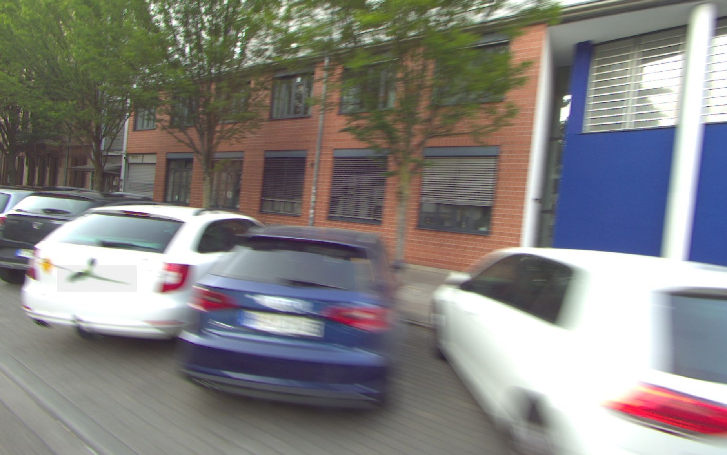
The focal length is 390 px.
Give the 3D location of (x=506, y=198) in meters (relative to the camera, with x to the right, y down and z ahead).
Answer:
(4.06, -0.80, 11.06)

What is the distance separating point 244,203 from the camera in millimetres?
16825

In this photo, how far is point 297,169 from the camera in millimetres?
15476

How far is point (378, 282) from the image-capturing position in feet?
9.94

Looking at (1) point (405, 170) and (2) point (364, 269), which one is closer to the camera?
(2) point (364, 269)

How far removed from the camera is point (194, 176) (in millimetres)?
18820

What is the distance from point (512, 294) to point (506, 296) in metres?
0.08

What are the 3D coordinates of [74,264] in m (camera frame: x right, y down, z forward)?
(-2.63, 0.33, 3.50)

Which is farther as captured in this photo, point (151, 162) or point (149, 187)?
point (149, 187)

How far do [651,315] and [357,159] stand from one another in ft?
41.2

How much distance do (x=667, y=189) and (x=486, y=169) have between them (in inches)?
174

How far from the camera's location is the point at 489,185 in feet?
37.4

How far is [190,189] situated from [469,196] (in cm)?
1670

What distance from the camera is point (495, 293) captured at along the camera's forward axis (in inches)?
127

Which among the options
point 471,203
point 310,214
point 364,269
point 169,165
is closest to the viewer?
point 364,269

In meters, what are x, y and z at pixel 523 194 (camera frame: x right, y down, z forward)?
(4.44, -0.88, 10.82)

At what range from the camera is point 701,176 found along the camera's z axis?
9.42 metres

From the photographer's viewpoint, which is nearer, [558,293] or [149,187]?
[558,293]

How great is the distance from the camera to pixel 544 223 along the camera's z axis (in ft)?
43.0

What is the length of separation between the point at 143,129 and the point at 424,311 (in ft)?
69.5

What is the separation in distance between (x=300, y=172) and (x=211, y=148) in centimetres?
362

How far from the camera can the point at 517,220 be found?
428 inches

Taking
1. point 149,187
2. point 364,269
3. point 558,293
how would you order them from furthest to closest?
point 149,187 > point 364,269 > point 558,293
